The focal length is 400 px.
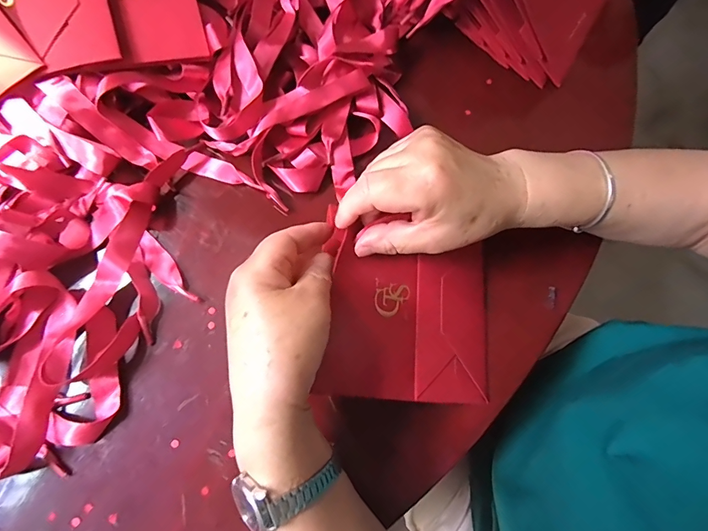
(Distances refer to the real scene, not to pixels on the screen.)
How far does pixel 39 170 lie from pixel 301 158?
0.211 m

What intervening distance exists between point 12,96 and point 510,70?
45.2 cm

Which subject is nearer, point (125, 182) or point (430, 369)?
point (430, 369)

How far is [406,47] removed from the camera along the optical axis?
0.403 meters

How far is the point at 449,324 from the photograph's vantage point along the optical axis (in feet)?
0.988

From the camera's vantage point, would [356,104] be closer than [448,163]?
No

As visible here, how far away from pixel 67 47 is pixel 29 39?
31mm

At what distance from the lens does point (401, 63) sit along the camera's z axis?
411mm

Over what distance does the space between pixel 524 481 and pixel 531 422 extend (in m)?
0.068

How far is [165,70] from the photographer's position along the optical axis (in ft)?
1.180

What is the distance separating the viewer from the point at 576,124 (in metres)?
0.411

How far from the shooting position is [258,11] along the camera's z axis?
0.375 m

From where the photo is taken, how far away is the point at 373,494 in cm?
28.9

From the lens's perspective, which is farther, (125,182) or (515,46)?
(515,46)

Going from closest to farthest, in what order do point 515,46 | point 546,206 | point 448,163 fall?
point 448,163 → point 546,206 → point 515,46

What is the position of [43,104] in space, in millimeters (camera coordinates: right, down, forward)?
(-263, -136, 338)

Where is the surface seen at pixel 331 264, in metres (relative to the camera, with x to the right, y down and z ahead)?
(-0.015, -0.001, 0.269)

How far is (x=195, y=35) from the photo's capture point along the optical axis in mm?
356

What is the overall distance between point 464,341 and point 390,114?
0.706 feet

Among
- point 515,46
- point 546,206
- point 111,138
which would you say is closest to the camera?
point 546,206

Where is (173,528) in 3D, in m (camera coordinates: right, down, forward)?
(-0.123, 0.179, 0.271)

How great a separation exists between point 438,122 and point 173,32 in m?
0.269

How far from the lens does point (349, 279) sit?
27.2cm
